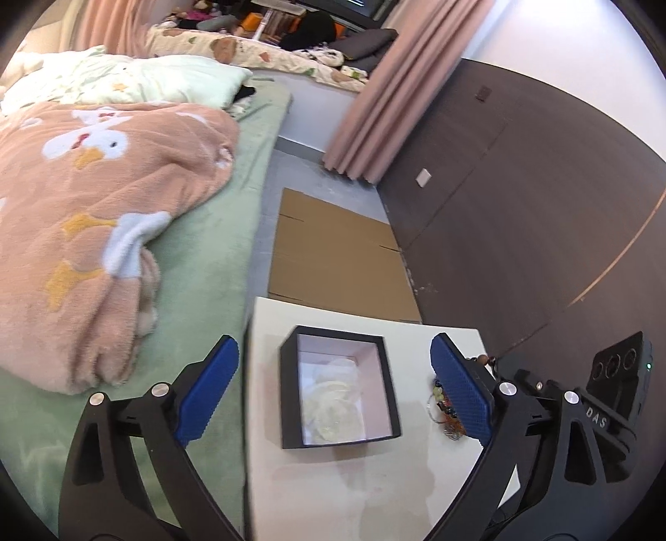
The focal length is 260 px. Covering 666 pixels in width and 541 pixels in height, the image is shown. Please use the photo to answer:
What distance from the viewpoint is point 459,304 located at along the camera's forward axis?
94.5 centimetres

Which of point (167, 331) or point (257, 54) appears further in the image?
point (257, 54)

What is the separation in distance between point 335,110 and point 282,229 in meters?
0.929

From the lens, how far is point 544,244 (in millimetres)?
642

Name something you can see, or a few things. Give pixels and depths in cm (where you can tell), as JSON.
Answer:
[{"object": "white table", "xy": [333, 491]}, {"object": "green sheet", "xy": [200, 266], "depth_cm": 30.0}, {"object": "pink blanket", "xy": [96, 183]}, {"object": "clear plastic bag", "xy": [333, 404]}, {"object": "dark panelled wall", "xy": [520, 208], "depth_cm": 75.0}]

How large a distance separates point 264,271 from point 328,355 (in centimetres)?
67.4

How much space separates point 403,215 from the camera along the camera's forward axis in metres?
1.452

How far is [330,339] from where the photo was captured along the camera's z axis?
0.871ft

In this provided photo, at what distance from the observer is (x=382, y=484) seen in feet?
0.694

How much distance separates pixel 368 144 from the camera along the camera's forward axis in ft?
4.823

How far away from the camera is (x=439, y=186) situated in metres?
1.210

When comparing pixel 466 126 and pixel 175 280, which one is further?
pixel 466 126

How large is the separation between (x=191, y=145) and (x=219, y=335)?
319mm

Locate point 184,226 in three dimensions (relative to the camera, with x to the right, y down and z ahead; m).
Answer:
(-0.217, -0.059, 0.326)

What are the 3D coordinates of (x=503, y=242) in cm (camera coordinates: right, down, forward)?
(63.9, -9.1, 80.7)

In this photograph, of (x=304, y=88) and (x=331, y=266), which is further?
(x=304, y=88)

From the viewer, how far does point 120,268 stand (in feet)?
0.608

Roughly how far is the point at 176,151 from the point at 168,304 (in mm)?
250
